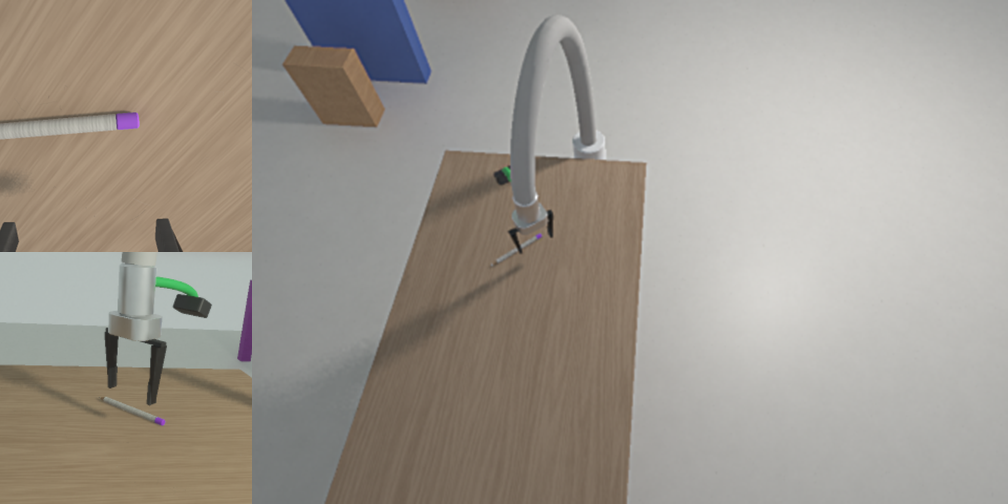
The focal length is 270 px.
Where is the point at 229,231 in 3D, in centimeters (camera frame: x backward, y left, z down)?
(-22.0, -7.9, 8.1)

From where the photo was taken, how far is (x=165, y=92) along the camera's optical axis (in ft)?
0.562

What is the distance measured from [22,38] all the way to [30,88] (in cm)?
3.0

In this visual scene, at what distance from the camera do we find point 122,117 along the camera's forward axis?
0.546 feet

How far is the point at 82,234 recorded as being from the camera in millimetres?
212

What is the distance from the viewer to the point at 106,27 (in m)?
0.153

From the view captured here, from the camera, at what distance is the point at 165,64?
0.164m

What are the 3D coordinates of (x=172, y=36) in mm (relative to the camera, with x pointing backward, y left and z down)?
(-158, -26, -51)

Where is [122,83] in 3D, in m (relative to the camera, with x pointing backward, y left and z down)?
(-0.167, 0.002, -0.026)

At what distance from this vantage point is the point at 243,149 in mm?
191

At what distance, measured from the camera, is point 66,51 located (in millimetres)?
156

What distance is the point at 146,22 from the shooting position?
0.505 feet

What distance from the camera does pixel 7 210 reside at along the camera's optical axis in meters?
0.198
